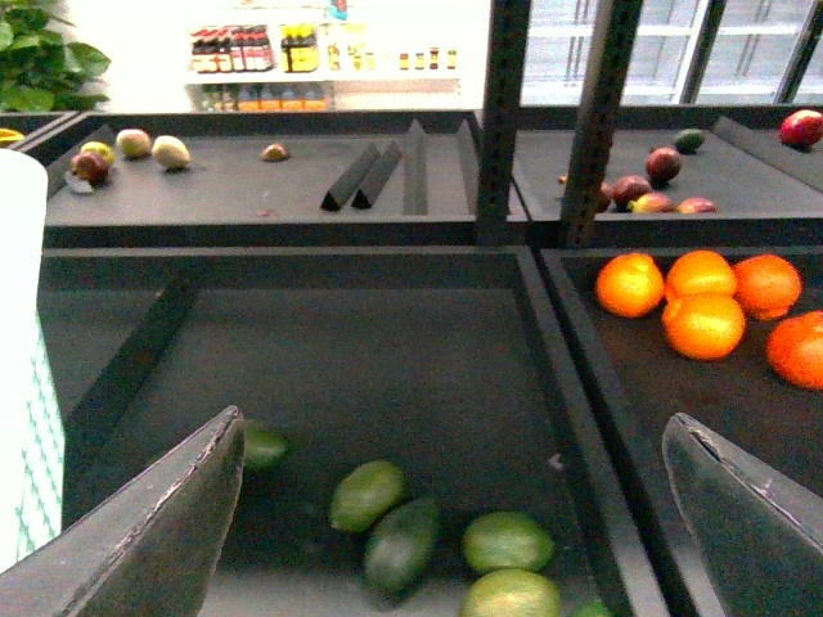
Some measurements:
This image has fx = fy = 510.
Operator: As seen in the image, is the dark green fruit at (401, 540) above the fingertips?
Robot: No.
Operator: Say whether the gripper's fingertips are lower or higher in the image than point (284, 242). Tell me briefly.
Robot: In the image, the gripper's fingertips appear lower than point (284, 242).
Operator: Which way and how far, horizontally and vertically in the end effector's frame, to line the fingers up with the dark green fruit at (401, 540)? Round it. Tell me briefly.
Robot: Move the gripper 2 centimetres left and 33 centimetres down.
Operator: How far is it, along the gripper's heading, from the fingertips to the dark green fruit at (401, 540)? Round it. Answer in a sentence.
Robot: The approach-axis offset between the TCP and the dark green fruit at (401, 540) is 22 centimetres.
